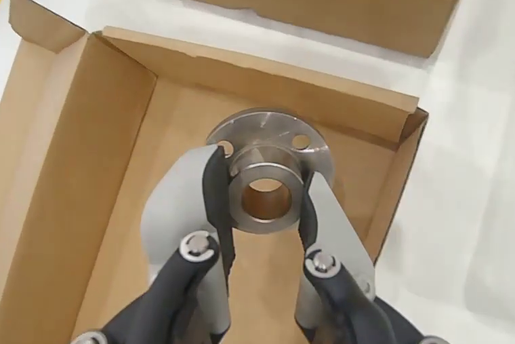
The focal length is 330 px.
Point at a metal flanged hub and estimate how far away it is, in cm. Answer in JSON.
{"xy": [272, 148], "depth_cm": 12.5}
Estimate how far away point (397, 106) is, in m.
0.149
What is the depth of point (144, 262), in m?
0.262
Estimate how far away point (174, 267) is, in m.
0.083
